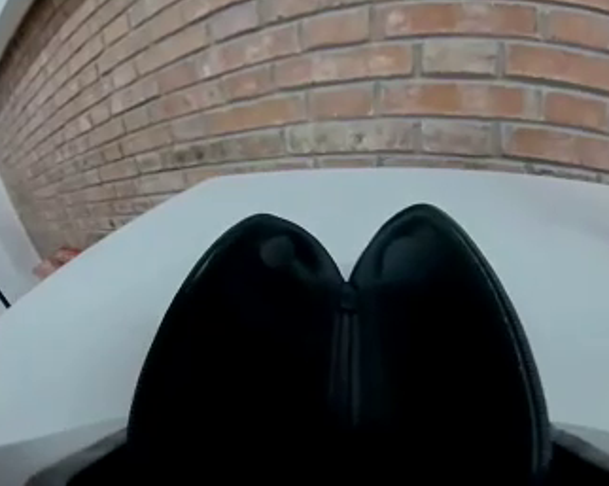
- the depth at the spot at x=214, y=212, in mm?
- 375 millimetres
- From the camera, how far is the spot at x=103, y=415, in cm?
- 12.9 centimetres
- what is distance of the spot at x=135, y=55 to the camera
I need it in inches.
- 22.9 inches
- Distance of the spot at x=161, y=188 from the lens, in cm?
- 75.3 centimetres
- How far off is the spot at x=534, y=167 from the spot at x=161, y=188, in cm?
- 83.5 centimetres
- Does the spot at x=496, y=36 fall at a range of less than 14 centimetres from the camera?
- no
